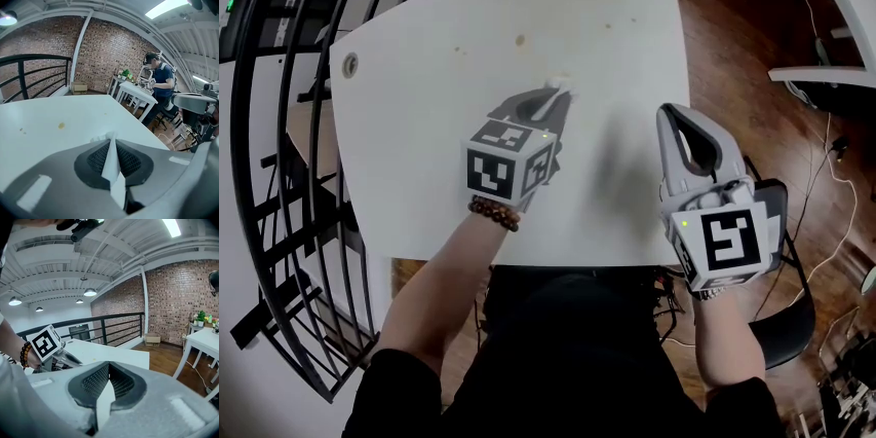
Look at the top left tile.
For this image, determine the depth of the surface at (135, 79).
approximately 2.09 metres
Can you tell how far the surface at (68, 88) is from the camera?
approximately 1.73 metres
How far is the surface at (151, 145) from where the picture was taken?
approximately 0.17 metres
